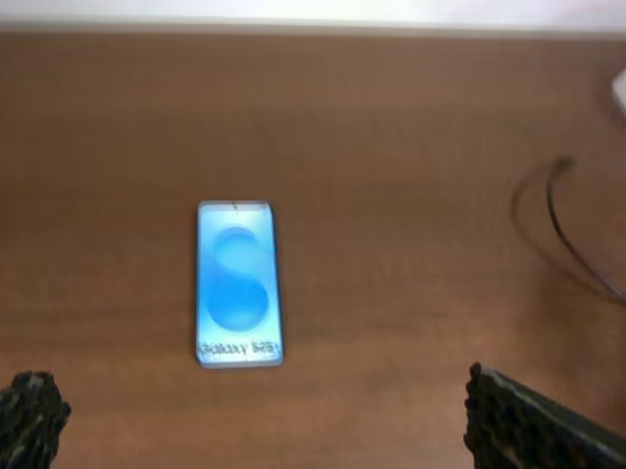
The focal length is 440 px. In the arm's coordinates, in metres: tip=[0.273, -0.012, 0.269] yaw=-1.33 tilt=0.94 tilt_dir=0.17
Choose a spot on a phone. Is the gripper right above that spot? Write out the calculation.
Phone: pixel (238, 318)
Where the gripper would land: (231, 448)
Offset right in the picture ≈ 0.001 m
Offset up in the picture ≈ 0.103 m
Picture right, in the arm's axes = (cos(yaw), sin(yaw)) = (cos(-1.33), sin(-1.33)) = (0.238, -0.971)
Picture up, in the arm's axes = (-sin(yaw), cos(yaw)) = (0.971, 0.238)
Move = offset right × picture right + offset up × picture up = 0.001 × (0.238, -0.971) + 0.103 × (0.971, 0.238) = (0.100, 0.024) m
Target = tip + move = (0.273, -0.012) + (0.100, 0.024) = (0.373, 0.012) m
Length of the move = √(0.100² + 0.024²) = 0.103 m
Lined up (within 0.02 m)? 0.103 ≥ 0.02, so no
